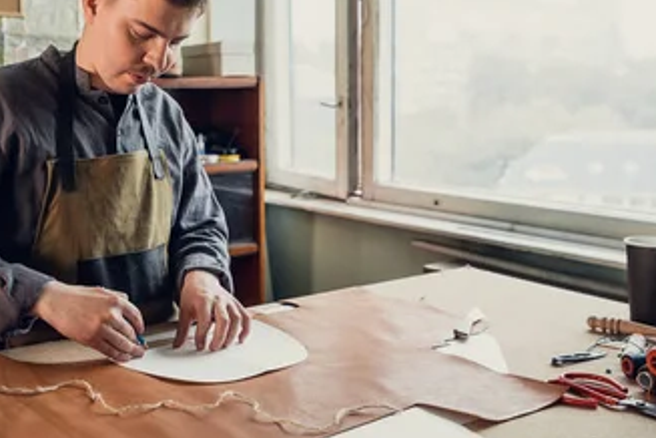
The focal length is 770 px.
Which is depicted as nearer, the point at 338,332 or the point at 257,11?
the point at 338,332

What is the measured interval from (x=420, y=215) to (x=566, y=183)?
0.56m

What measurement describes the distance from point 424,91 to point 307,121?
73 centimetres

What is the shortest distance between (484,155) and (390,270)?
0.54 meters

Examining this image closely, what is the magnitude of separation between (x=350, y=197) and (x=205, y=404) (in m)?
2.16

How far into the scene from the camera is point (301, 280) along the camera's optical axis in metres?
3.30

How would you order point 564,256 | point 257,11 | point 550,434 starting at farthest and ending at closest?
point 257,11 > point 564,256 > point 550,434

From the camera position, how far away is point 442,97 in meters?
2.84

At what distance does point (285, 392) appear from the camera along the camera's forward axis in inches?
43.1

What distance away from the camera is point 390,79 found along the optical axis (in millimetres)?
3028

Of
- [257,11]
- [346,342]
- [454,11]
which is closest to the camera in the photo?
[346,342]

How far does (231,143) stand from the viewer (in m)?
3.10

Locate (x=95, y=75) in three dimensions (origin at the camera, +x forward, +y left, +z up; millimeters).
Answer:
(1450, 456, 281)

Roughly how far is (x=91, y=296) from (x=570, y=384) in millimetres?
717

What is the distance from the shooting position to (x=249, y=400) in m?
1.05

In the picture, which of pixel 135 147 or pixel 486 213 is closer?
pixel 135 147

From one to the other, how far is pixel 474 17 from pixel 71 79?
165 cm

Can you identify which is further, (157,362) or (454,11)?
(454,11)

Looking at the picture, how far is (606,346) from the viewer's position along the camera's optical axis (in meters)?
1.39

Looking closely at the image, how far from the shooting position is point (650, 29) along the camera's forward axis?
7.24 feet

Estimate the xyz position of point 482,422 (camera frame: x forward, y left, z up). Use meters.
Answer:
(1.05, -0.20, -0.26)

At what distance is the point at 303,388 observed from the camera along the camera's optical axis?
3.65ft

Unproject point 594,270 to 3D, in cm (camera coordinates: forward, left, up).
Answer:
(221, -71, -13)
